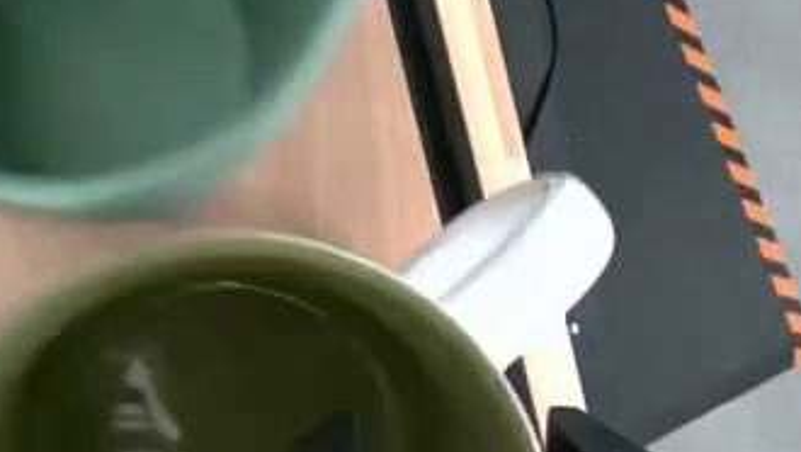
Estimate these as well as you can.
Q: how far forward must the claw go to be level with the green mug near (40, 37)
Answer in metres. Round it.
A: 0.10 metres.
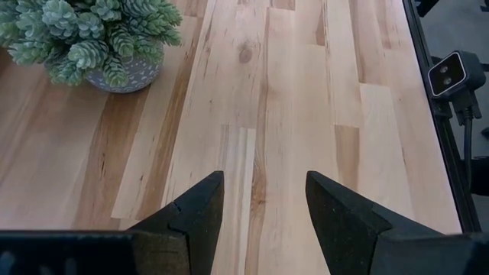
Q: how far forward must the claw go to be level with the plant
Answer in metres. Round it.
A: 0.11 metres.
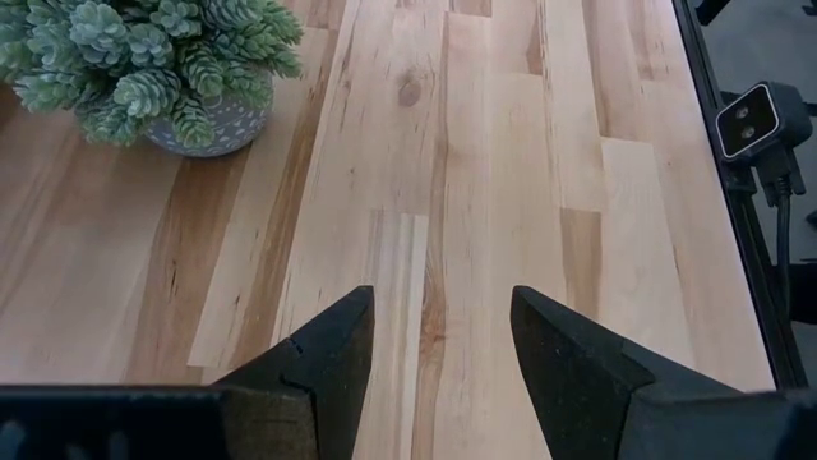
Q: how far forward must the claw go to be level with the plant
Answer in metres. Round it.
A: 0.11 metres.
